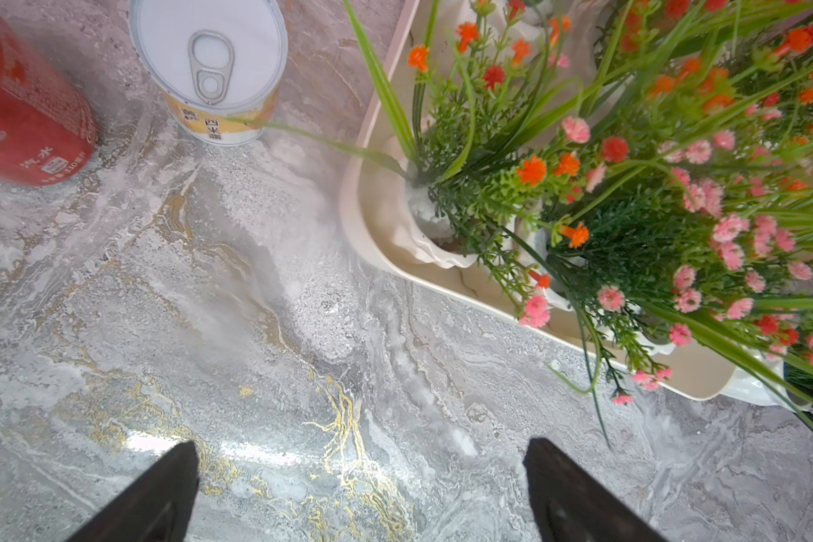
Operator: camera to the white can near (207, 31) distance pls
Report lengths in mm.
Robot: 172 millimetres
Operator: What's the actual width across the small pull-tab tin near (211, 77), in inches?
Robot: 0.8 inches
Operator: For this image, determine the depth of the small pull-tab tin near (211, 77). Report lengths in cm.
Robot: 17.4 centimetres
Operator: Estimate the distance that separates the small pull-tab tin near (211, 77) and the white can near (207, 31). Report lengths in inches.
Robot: 0.8 inches
